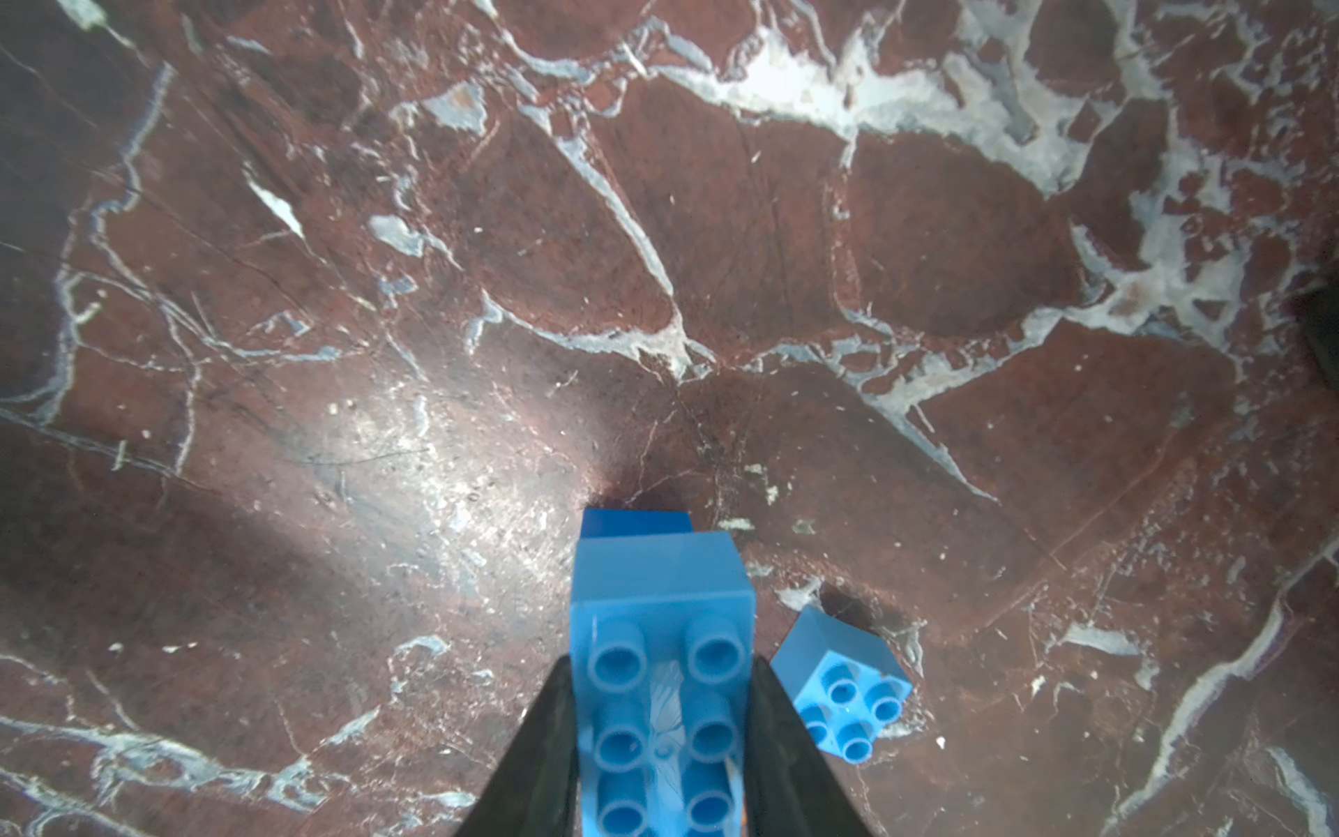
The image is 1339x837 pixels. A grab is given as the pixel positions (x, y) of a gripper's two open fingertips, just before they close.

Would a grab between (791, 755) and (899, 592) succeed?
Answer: Yes

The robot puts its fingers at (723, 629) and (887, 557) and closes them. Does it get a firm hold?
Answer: No

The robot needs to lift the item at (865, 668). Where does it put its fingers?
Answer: [[765, 704], [916, 628]]

